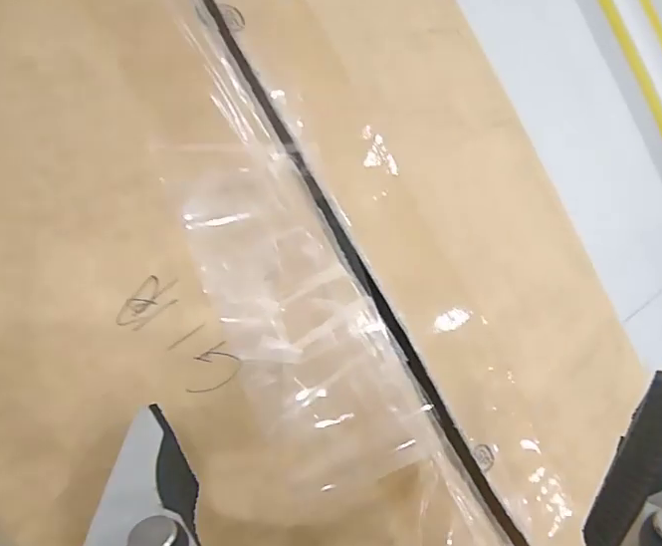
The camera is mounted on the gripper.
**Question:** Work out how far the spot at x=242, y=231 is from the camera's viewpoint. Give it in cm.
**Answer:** That's 15.7 cm.

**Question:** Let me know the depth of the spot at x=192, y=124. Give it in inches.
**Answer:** 6.3 in.

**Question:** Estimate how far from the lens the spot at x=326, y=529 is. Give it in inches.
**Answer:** About 5.5 in.

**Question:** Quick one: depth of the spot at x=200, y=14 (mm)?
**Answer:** It's about 170 mm away.

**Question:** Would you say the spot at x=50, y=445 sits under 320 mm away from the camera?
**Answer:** Yes.

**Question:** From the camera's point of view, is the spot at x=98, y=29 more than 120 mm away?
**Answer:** Yes.

